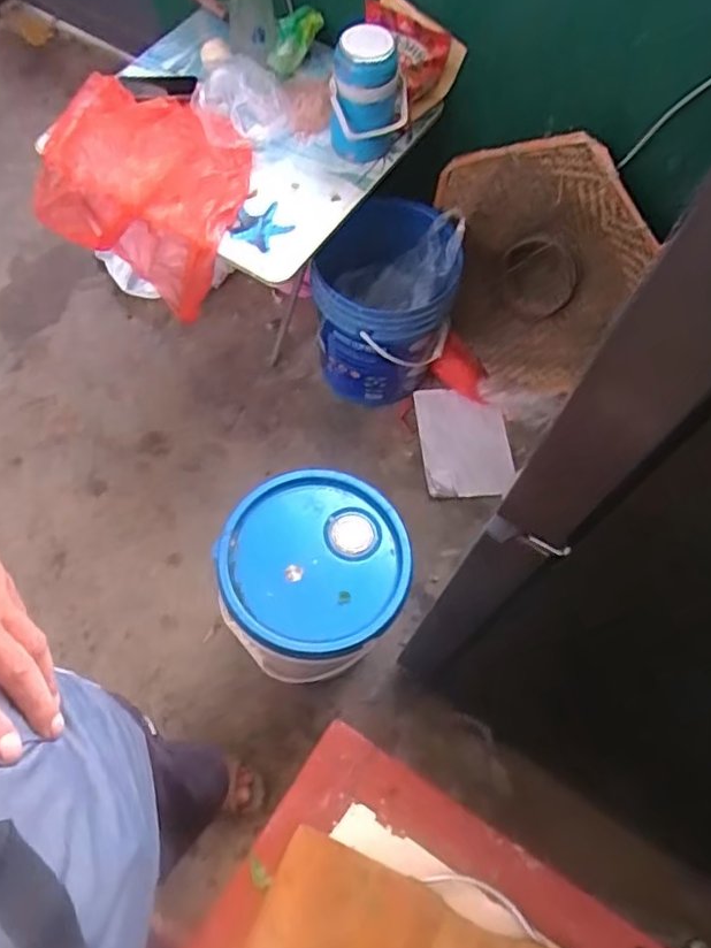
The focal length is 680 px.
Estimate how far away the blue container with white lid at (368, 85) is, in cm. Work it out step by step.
Edges: (369, 22), (367, 163)
Actual span ≈ 28.0 cm
Span in pixels = sqrt((369 - 367)^2 + (163 - 22)^2) = 141 px
Distance from the camera = focal length * actual span / span in pixels = 680 * 28.0 / 141 = 135.0 cm
